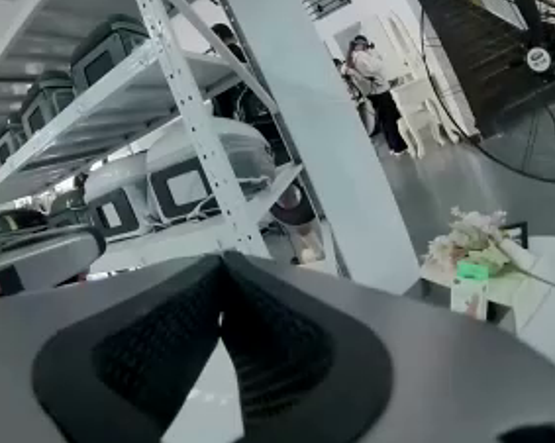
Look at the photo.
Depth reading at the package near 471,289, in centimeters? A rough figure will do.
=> around 52 centimetres
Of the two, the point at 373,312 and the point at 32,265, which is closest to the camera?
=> the point at 373,312
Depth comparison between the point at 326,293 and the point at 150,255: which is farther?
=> the point at 150,255
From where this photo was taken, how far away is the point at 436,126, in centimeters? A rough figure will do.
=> around 282 centimetres
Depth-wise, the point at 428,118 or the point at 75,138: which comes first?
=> the point at 75,138
